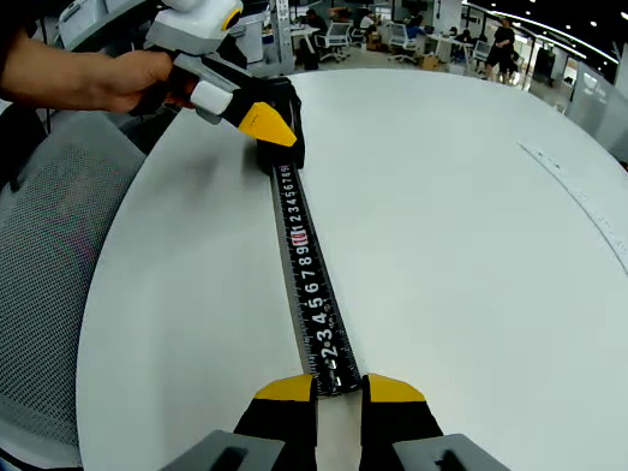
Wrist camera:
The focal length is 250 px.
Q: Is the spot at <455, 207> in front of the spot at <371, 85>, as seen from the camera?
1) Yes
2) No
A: 1) Yes
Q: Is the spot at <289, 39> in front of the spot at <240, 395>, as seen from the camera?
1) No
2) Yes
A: 1) No
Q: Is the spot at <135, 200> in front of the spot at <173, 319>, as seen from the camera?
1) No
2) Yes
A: 1) No
